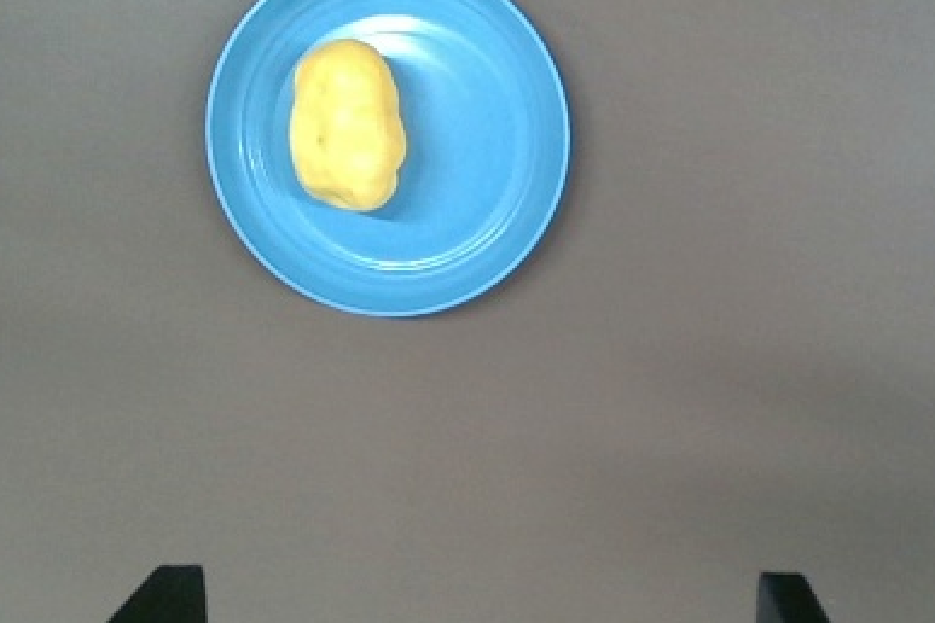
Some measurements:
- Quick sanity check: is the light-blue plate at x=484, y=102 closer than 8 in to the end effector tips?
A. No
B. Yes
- A
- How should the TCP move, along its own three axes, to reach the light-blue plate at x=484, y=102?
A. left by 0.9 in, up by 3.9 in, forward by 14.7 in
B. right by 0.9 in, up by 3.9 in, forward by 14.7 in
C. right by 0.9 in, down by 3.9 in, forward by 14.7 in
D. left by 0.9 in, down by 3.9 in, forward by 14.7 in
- A
